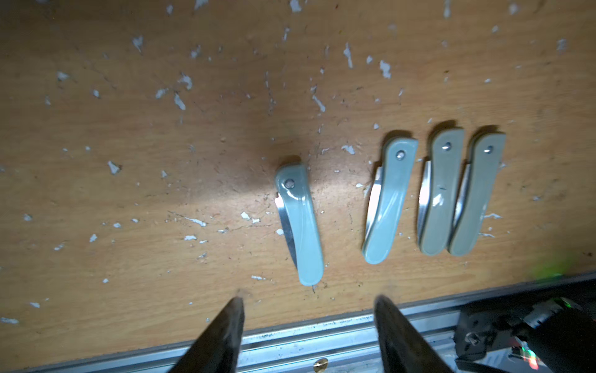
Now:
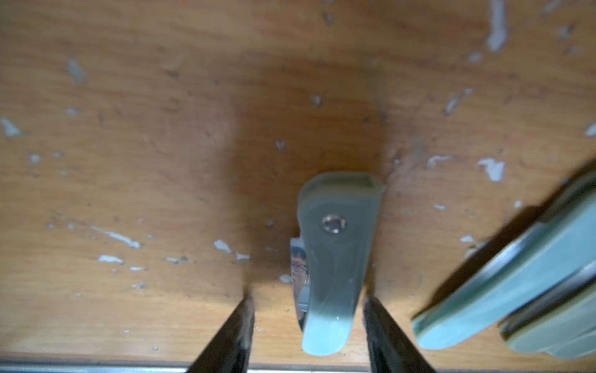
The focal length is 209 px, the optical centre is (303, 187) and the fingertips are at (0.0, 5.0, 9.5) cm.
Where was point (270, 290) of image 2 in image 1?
[273, 243]
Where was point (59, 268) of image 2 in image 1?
[163, 250]
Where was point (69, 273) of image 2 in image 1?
[167, 253]
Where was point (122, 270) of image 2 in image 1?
[195, 245]
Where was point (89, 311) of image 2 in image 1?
[171, 286]
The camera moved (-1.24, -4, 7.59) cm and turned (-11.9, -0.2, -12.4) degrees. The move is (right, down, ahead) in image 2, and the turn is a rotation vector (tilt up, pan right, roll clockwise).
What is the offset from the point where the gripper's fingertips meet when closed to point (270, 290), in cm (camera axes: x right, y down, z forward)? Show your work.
In image 1: (273, 243)
Lens distortion: small
Without the rotation = (273, 243) rotated by (11.9, 0.2, 12.4) degrees = (268, 191)
Parallax in y = 191 - 290 = -99 px
Pixels from centre = 191 - 187 = 4 px
Depth = (focal length * move down - pixels from centre * move ahead) / parallax = (209 * (-4) - 4 * 7.59) / (-99) = (-836 - 30.36) / (-99) = -866.36 / (-99) = 8.8 cm
Right of the camera ~ -1.4 cm
Down from the camera ~ 4.0 cm
From the fingertips = (right, down, depth) - fingertips = (-1.4, 4.0, 8.8) - (0.0, 5.0, 9.5) = (-1.4, -1.0, -0.7) cm
Would closing now pinch that exact spot? maybe
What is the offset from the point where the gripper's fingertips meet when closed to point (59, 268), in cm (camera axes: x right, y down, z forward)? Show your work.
In image 1: (163, 250)
Lens distortion: small
Without the rotation = (163, 250) rotated by (11.9, 0.2, 12.4) degrees = (162, 175)
Parallax in x = 162 - 59 = 103 px
Pixels from centre = 162 - 303 = -141 px
Depth = (focal length * move right - pixels from centre * move ahead) / parallax = (209 * (-1.24) - (-141) * 7.59) / 103 = (-259.16 - (-1070.19)) / 103 = 811.03 / 103 = 7.9 cm
Right of the camera ~ -9.3 cm
Down from the camera ~ 2.8 cm
From the fingertips = (right, down, depth) - fingertips = (-9.3, 2.8, 7.9) - (0.0, 5.0, 9.5) = (-9.3, -2.2, -1.6) cm
Would closing now pinch that exact spot? no
